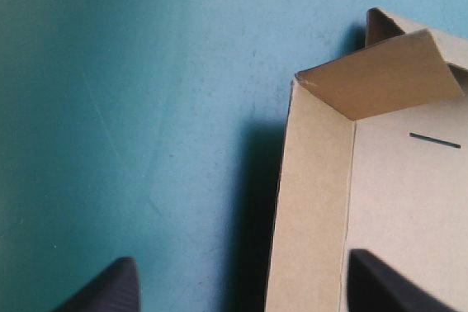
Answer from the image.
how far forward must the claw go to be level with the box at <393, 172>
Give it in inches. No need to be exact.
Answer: 10 in along the approach axis.
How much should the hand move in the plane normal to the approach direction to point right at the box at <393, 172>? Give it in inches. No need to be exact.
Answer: The gripper should go 6 in right and 2 in down.
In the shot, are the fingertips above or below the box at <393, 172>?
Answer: The fingertips appear below the box at <393, 172> in the shot.
